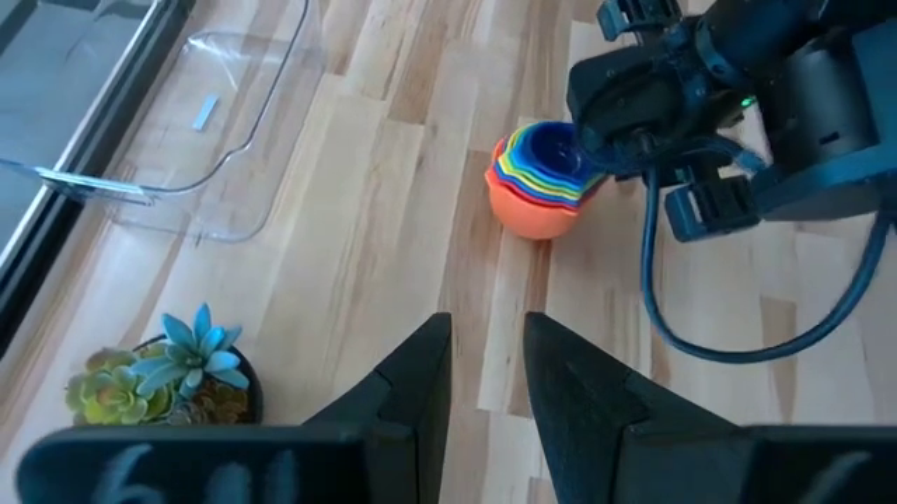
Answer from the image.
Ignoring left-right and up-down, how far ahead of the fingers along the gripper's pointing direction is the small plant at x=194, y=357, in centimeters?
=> About 12.8 centimeters
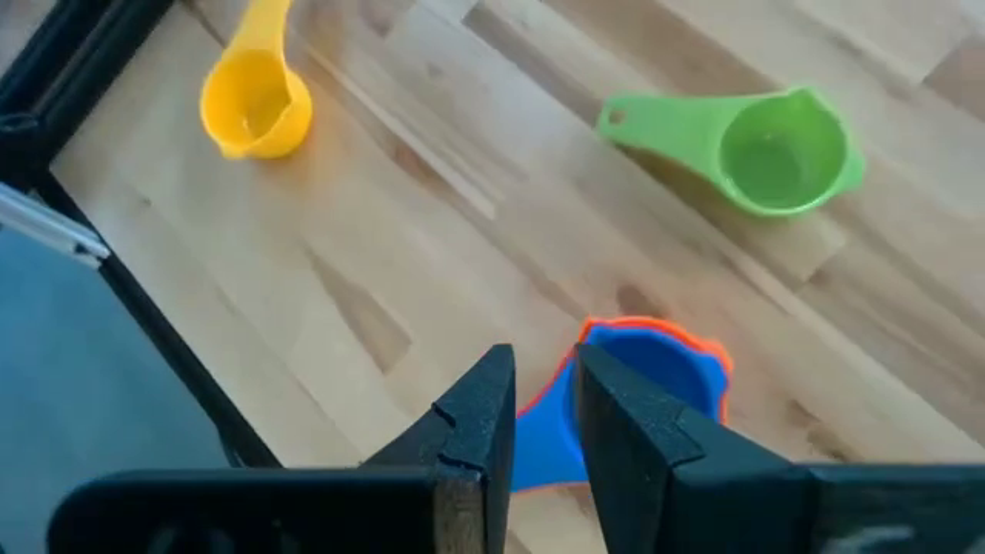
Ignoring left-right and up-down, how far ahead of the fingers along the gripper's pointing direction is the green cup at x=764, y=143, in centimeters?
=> About 20.4 centimeters
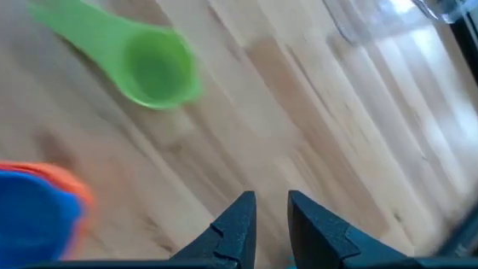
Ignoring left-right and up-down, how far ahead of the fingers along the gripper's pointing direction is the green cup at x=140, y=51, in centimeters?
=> About 16.3 centimeters
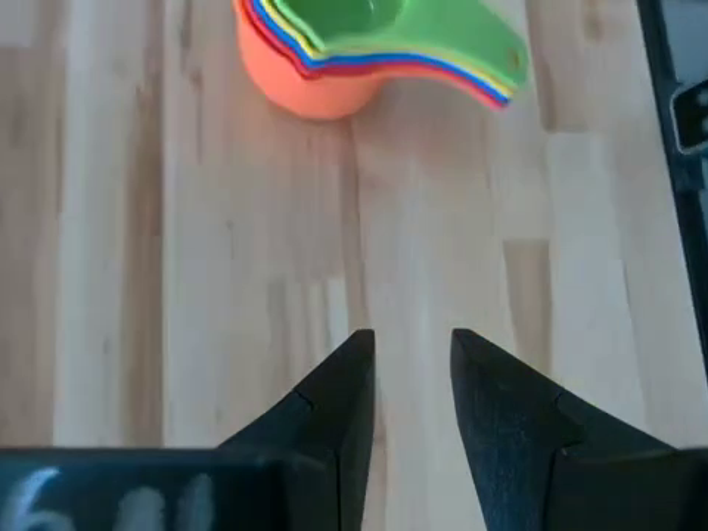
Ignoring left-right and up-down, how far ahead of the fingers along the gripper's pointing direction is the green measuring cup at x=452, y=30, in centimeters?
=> About 14.3 centimeters
